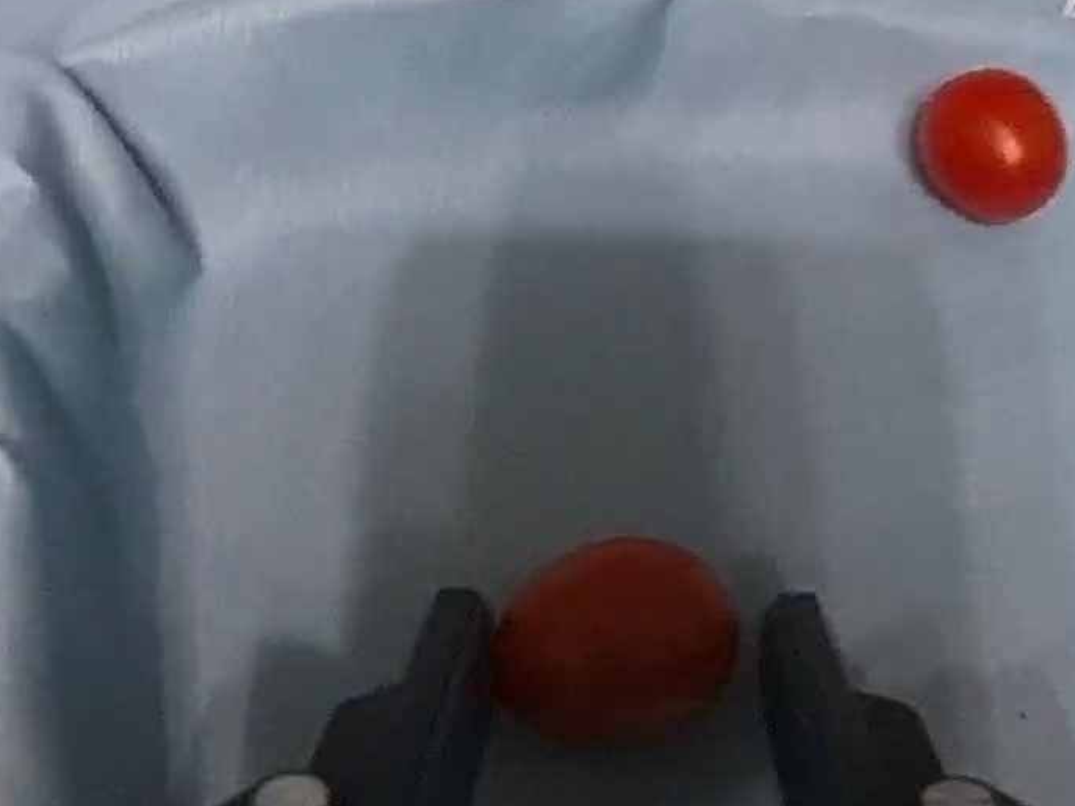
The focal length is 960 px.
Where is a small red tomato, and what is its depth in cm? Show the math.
Location: (618, 639)
Edge pixels: (604, 541), (624, 739)
Apparent size = √((624 − 604)² + (739 − 541)²) = 199 px
Physical size ≈ 2.4 cm
Depth = focal length × physical size ÷ apparent size = 960 × 2.4 ÷ 199 = 11.6 cm
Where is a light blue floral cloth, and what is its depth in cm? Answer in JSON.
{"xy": [279, 130], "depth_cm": 14.6}
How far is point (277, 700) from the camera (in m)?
0.12
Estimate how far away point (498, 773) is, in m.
0.12
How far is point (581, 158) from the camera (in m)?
0.16
